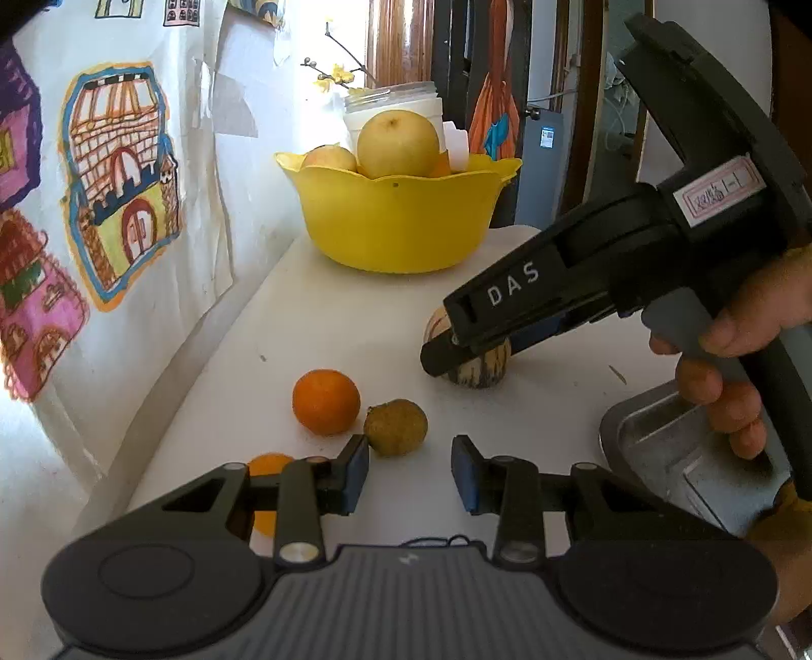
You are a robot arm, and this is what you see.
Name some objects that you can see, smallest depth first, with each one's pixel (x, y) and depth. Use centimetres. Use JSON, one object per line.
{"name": "orange fruit", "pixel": [263, 464], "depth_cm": 12.7}
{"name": "brown round fruit", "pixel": [398, 427], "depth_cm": 15.4}
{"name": "orange fruit", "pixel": [326, 402], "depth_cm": 16.6}
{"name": "metal tray", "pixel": [655, 439], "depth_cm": 17.7}
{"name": "striped melon", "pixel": [485, 371], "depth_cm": 19.6}
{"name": "brown round fruit", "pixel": [394, 142], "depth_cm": 20.4}
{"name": "clear plastic jar", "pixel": [422, 98], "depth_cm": 24.0}
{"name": "yellow bowl", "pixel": [395, 224], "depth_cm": 25.7}
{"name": "brown round fruit", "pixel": [335, 156], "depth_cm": 26.7}
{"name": "yellow flower", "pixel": [339, 74], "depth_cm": 27.2}
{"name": "orange fruit", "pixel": [442, 168], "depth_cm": 27.4}

